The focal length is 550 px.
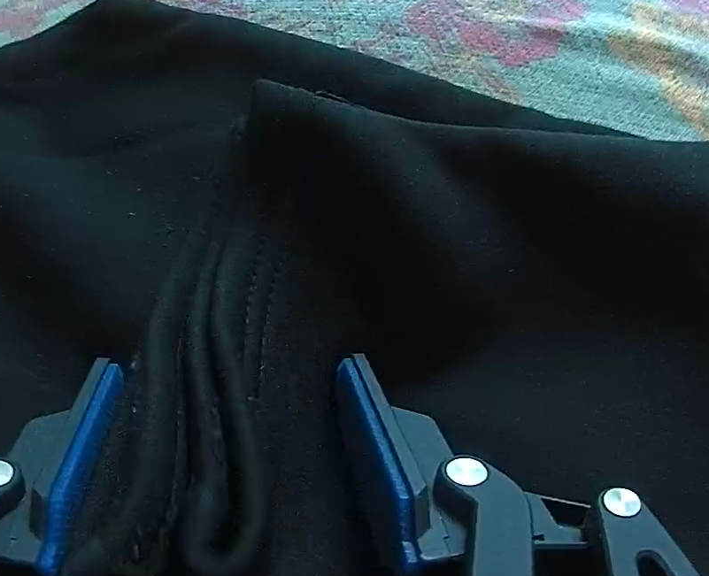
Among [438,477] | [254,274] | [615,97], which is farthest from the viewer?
[615,97]

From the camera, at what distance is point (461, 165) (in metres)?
0.14

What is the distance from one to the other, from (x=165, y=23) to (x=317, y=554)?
18.8 centimetres

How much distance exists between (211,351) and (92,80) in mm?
127

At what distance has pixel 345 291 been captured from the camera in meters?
0.14

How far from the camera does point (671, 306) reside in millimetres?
126

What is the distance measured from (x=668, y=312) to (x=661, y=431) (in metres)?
0.03

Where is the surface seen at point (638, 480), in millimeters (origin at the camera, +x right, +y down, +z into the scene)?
(70, 46, 112)

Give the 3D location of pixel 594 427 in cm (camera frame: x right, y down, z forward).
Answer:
(5.8, 3.3, 11.8)

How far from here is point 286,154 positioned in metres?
0.15

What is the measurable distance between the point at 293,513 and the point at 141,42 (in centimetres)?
17.5

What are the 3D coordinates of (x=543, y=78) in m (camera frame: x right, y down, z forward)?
(0.074, -0.075, 0.186)

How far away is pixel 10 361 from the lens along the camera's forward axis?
141 mm

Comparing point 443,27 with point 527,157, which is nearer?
point 527,157

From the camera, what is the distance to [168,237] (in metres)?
0.15

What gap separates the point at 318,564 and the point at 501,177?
0.10 meters

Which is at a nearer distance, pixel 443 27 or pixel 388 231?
pixel 388 231

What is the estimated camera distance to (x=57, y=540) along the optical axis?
2.48 inches

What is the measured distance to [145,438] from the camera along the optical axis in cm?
12.0

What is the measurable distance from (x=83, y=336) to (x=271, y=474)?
0.07m

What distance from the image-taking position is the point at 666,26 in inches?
7.56

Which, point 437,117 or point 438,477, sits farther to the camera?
point 437,117

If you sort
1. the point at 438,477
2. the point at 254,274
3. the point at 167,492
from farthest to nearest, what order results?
1. the point at 254,274
2. the point at 167,492
3. the point at 438,477
